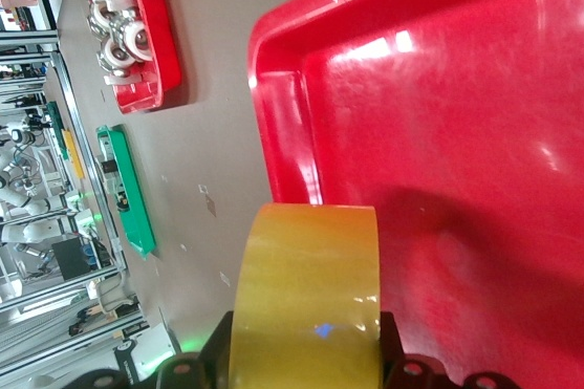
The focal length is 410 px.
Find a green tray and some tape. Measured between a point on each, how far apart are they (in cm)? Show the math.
Green tray: at (143, 236), depth: about 97.4 cm
Tape: at (304, 375), depth: about 12.8 cm
Difference across the image: about 46.4 cm
Depth difference = 97.4 - 12.8 = 84.6 cm
Straight-line distance = sqrt(difference across the image^2 + depth difference^2) = sqrt(46.4^2 + 84.6^2) = 96.5 cm
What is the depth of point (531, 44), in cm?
14.6
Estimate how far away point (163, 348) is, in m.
1.135
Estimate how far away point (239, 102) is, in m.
0.369
